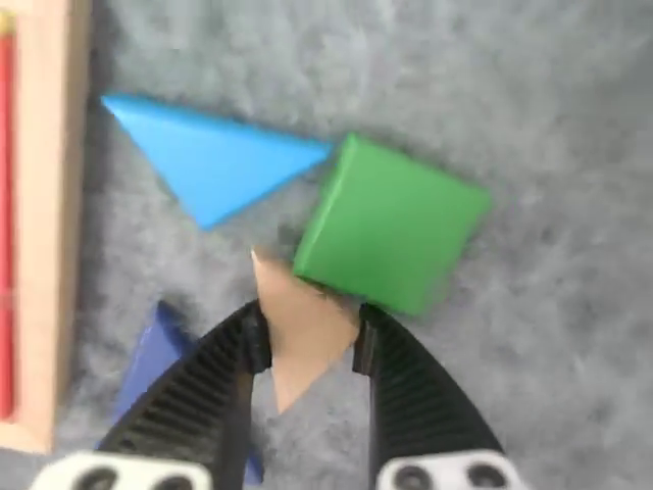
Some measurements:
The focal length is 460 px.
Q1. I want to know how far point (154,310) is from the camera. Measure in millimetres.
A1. 117mm.

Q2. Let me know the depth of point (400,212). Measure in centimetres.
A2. 10.5cm.

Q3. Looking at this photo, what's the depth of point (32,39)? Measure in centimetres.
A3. 8.8cm.

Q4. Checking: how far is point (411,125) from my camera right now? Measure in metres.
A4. 0.104m.

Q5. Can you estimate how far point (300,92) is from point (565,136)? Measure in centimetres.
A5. 6.1cm.

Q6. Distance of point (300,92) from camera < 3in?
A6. No.

